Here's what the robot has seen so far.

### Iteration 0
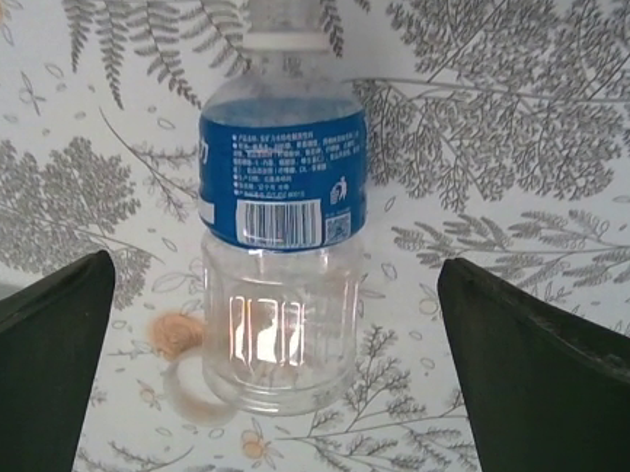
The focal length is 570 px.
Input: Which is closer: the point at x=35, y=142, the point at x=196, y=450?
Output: The point at x=35, y=142
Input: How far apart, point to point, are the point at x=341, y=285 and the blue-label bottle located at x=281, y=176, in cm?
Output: 9 centimeters
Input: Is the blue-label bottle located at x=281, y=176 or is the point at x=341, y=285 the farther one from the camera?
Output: The point at x=341, y=285

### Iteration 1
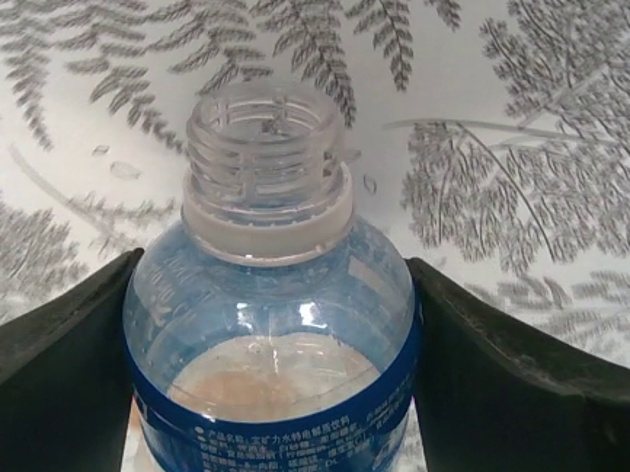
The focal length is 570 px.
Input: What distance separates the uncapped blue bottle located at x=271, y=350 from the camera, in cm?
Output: 11 centimeters
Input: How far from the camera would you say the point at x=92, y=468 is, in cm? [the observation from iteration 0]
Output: 34 centimeters
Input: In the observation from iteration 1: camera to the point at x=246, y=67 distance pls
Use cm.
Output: 15 centimeters
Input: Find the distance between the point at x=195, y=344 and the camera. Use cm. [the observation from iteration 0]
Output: 30 centimeters
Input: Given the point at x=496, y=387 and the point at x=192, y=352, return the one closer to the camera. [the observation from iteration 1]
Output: The point at x=496, y=387
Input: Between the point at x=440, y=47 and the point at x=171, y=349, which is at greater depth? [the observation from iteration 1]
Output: The point at x=440, y=47
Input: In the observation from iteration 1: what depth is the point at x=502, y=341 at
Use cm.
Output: 9 centimeters
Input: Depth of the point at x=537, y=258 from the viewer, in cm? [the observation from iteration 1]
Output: 20 centimeters
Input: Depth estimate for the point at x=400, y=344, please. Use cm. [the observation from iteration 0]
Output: 28 centimeters
